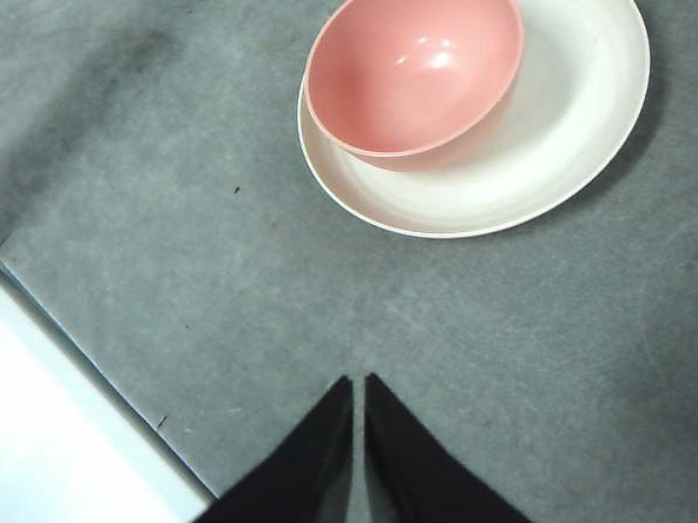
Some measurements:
Operator: What's the z-distance of pixel column 371, row 450 from the camera?
Robot: 0.106 m
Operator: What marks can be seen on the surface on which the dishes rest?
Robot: The surface bears a few small dark specks and faint mottling.
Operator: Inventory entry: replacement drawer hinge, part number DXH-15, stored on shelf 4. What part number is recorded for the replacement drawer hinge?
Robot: DXH-15
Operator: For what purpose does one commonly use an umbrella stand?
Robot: An umbrella stand is used to hold umbrellas upright when they are not in use.
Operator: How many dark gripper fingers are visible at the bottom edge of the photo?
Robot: Two dark gripper fingers are visible.
Operator: Tell me if the red bowl at column 414, row 68 is beyond 0.52 m from the camera.
Robot: no
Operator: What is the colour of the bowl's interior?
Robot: Pink
Operator: Which is closer to the camera if you compare the white plate at column 559, row 139 and pixel column 663, row 291?
Robot: pixel column 663, row 291
Operator: Estimate, in the real 3D scene, the distance from the white plate at column 559, row 139 to pixel column 371, row 450.
Robot: 0.252 m
